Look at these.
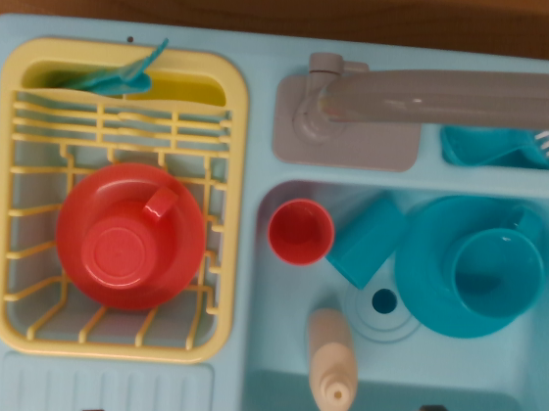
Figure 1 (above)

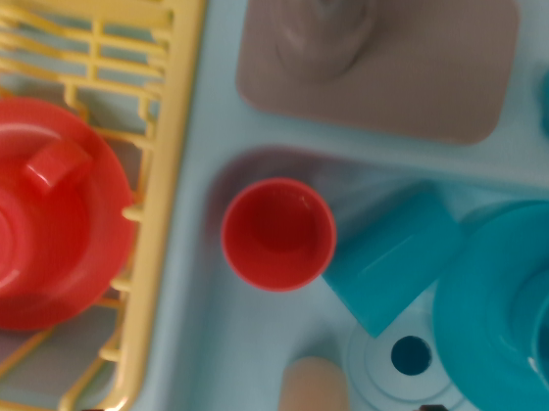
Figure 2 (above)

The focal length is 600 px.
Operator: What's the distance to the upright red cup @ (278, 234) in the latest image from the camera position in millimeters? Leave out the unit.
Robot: 268
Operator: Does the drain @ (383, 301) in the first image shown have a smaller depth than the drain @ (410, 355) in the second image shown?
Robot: No
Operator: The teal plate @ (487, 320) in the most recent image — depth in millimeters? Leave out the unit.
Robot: 261
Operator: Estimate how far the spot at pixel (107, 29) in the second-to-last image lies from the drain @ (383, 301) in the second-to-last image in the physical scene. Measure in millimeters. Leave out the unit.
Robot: 260
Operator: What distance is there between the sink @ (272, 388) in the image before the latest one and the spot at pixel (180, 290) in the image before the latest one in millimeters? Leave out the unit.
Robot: 97
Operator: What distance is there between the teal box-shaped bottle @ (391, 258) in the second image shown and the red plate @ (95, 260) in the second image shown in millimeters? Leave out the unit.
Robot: 124
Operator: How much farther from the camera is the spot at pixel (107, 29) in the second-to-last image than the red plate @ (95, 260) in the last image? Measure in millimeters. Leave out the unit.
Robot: 104
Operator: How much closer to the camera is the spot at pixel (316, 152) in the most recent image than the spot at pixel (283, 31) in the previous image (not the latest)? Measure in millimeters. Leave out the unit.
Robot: 234
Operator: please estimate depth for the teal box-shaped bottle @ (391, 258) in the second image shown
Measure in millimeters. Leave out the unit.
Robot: 243
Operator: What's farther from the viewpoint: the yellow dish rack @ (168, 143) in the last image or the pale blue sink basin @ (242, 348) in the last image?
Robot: pale blue sink basin
